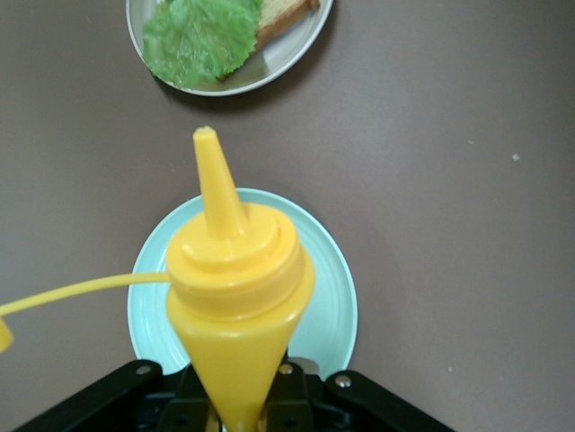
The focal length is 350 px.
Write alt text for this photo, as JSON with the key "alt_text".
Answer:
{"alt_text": "A yellow squeeze bottle held by a black gripper above a light blue plate, with bread and lettuce on another plate."}
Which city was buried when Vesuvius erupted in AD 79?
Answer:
The Roman city of Pompeii was buried by the eruption.
please estimate depth for the bottle located at [237, 297]
Answer:
Looks like 83 mm.
Distance of the lettuce located at [201, 37] from the lens?
Answer:
296 mm, roughly.
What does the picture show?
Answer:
A black gripper holds a yellow squeeze bottle over a light blue plate on a grey-brown table, near a pale plate with bread and lettuce.
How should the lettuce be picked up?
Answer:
Gently, by an edge, without crushing it.
Which is at less depth: the surface at [78, 79] or the surface at [391, 222]?
Answer:
The closer one is the surface at [391, 222].
